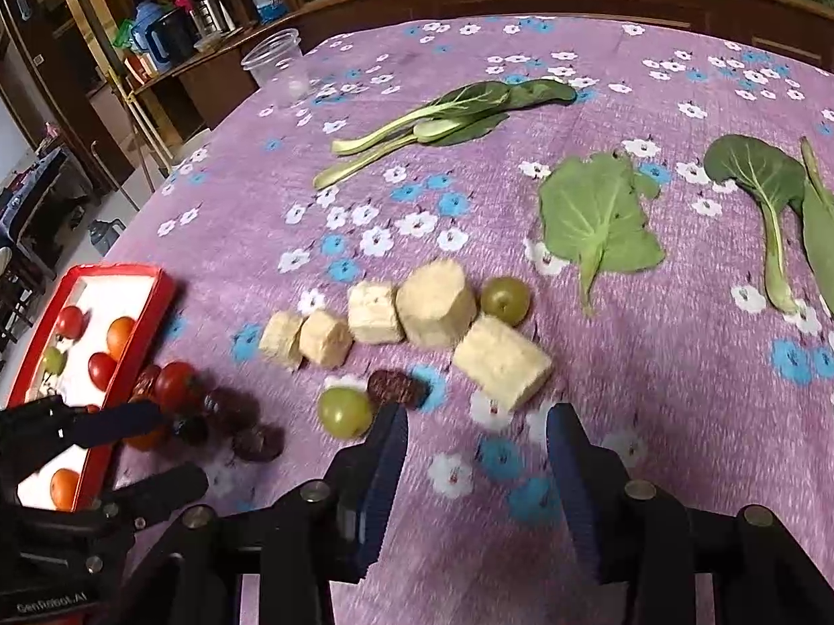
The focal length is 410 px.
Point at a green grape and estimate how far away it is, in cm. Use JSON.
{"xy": [506, 297], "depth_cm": 18.6}
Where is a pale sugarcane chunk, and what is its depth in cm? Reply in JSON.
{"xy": [506, 364], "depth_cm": 16.4}
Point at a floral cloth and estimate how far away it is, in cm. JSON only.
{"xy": [476, 539], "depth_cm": 14.8}
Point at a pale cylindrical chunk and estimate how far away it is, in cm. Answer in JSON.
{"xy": [323, 333], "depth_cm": 19.1}
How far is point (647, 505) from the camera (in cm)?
6.5
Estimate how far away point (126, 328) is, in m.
0.219
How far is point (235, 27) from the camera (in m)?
1.166
